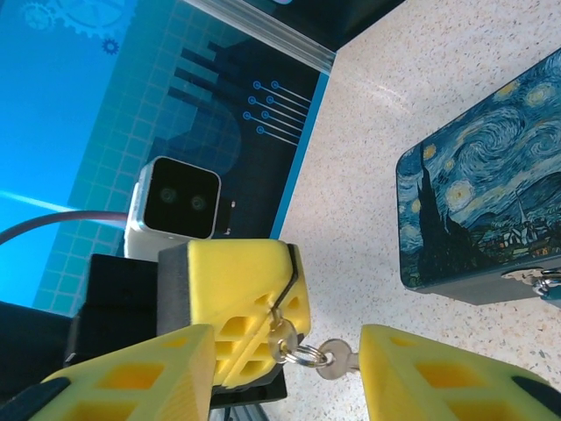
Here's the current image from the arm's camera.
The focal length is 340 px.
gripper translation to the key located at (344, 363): Right 1.9 cm, down 2.1 cm and forward 1.1 cm
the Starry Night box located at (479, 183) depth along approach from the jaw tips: 15.0 cm
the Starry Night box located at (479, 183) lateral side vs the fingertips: Right
